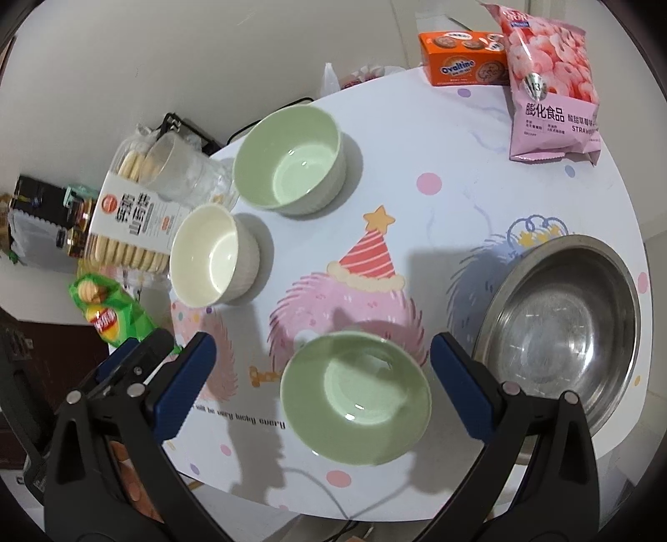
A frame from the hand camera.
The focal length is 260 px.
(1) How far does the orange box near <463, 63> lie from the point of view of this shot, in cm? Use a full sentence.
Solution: The orange box near <463, 63> sits 18.5 cm from the camera.
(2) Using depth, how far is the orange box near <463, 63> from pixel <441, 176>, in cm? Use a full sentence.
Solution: The Euclidean distance from the orange box near <463, 63> to pixel <441, 176> measures 14.5 cm.
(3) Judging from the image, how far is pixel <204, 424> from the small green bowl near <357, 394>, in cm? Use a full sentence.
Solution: Pixel <204, 424> and the small green bowl near <357, 394> sit about 24.5 cm from each other.
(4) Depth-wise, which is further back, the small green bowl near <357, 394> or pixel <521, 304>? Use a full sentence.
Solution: Checking the small green bowl near <357, 394> against pixel <521, 304>, the farther from the camera turns out to be the small green bowl near <357, 394>.
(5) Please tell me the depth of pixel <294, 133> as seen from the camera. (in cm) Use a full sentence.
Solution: The distance from the camera to pixel <294, 133> is 26.3 cm.
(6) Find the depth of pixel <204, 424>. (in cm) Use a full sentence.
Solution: Pixel <204, 424> has a depth from the camera of 29.4 cm.
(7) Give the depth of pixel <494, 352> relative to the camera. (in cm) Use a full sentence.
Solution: From the look of it, pixel <494, 352> is 17.4 cm from the camera.
